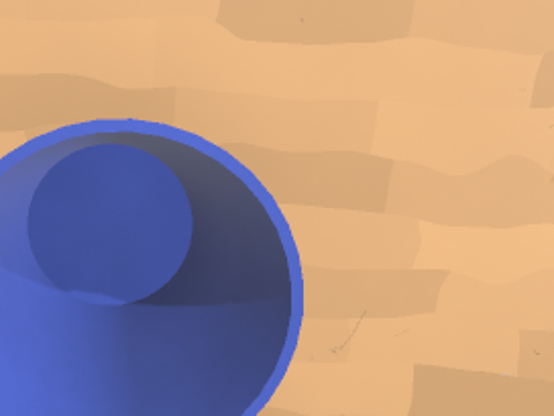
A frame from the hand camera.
* **camera range to pixel (506,90):** 12.3 inches
* **the cup at (117,298) camera range:** 11.5 inches
* **which farther pixel (35,129) or pixel (552,357):** pixel (552,357)
* **pixel (522,206) to the cup at (117,298) straight line:** 5.9 inches
